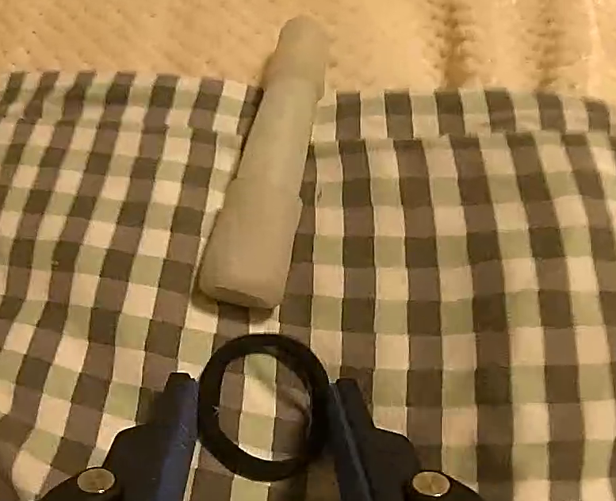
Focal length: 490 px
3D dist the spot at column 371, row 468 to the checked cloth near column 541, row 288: 72 millimeters
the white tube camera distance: 148 millimeters
